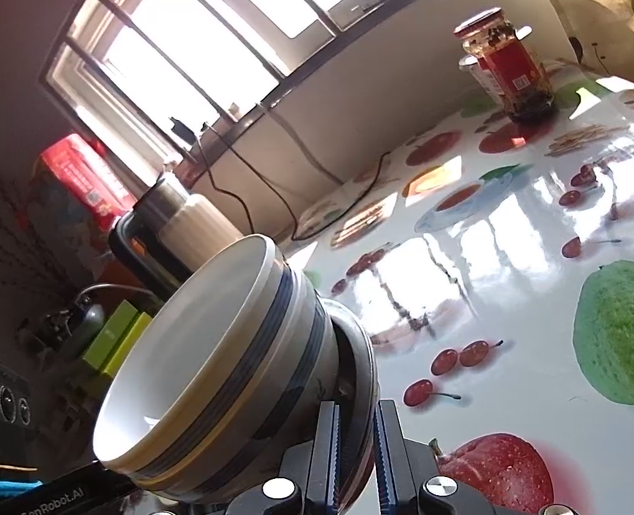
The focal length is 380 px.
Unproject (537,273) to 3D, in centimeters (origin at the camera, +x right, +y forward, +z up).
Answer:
(13.8, 21.3, -0.6)

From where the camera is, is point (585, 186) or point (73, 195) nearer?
point (585, 186)

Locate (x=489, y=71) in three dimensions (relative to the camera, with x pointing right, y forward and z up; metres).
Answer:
(0.181, 0.355, 0.211)

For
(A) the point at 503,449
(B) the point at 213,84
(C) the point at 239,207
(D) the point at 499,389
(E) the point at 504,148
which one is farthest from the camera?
(C) the point at 239,207

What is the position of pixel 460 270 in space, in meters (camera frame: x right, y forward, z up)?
(0.107, 0.274, -0.008)

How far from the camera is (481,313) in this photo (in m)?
0.225

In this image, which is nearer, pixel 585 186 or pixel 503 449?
pixel 503 449

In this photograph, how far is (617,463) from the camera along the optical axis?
10.1cm

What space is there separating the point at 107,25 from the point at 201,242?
67.6 cm

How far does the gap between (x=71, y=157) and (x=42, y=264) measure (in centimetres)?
40.0

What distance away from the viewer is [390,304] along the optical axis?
1.010 feet

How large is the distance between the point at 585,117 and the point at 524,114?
0.254 ft

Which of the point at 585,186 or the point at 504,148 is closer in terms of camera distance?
the point at 585,186

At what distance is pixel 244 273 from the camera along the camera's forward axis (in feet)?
0.555

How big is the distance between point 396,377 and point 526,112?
0.327m

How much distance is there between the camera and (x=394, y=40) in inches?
22.48

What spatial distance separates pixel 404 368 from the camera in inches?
9.45

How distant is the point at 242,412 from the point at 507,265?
21.0 cm

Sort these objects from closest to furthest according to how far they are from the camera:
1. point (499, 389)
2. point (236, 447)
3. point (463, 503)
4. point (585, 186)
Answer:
point (463, 503)
point (236, 447)
point (499, 389)
point (585, 186)

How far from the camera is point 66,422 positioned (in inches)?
36.64

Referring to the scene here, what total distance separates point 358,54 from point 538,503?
2.193ft

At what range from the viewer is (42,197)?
72.9 cm

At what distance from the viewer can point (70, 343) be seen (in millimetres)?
630
